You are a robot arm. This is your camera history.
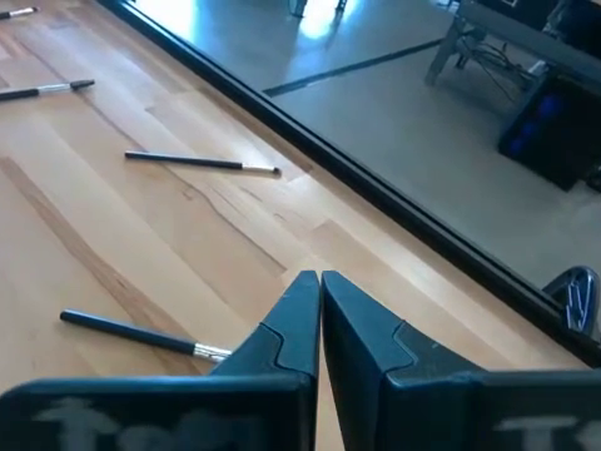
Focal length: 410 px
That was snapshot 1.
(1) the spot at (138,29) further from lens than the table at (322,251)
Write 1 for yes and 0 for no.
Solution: 1
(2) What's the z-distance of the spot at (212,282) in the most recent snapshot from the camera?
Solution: approximately 28.1 cm
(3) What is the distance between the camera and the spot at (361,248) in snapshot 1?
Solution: approximately 33.5 cm
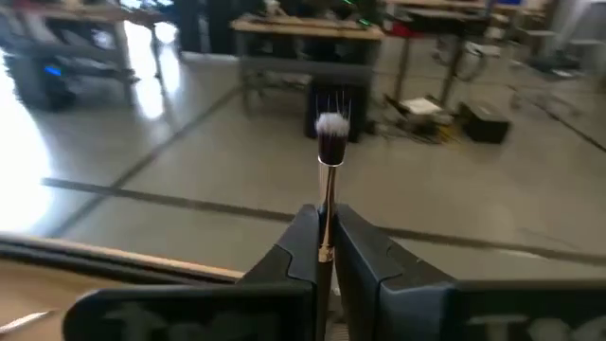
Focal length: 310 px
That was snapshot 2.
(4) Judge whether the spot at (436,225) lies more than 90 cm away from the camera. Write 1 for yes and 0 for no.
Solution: 1
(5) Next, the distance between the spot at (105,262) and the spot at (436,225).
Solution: approximately 173.1 cm
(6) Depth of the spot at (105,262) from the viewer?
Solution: approximately 34.8 cm
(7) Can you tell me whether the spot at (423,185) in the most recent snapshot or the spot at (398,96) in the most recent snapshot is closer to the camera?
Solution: the spot at (423,185) in the most recent snapshot
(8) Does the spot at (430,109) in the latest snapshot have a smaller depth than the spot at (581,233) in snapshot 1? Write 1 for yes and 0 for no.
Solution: 0
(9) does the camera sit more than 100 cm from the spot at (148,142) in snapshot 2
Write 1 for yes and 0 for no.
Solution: 1
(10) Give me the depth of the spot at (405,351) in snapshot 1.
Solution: approximately 6.5 cm
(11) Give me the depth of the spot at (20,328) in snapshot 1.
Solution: approximately 22.9 cm
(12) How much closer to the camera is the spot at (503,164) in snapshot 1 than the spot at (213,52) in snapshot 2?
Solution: 225.9 cm
